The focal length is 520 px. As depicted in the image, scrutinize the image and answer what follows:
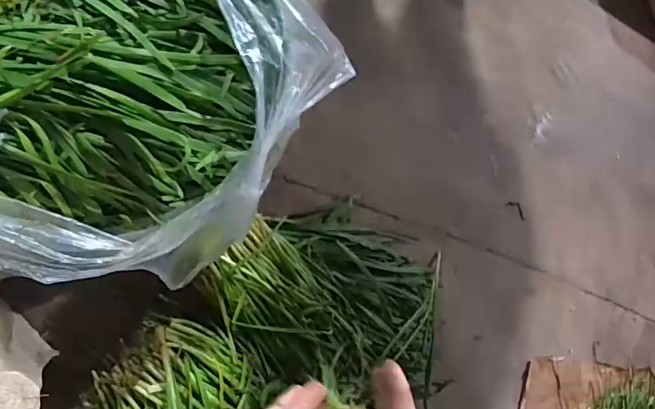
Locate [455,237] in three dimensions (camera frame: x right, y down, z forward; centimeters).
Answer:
(25.2, 5.9, 97.2)

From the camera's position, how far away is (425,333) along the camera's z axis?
2.913 feet

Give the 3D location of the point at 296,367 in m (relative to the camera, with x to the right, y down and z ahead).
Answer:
(-0.035, 0.221, 0.683)

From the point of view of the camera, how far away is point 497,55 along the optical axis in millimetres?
1091

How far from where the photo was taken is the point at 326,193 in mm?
883

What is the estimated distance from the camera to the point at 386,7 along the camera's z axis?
1.006 meters

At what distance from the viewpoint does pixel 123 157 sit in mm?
409

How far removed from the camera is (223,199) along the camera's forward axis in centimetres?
41.1

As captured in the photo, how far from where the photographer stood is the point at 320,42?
41.2 cm

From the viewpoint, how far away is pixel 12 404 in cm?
32.0

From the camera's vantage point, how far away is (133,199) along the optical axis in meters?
0.426

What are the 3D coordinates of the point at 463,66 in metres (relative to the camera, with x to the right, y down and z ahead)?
(0.301, -0.281, 1.033)
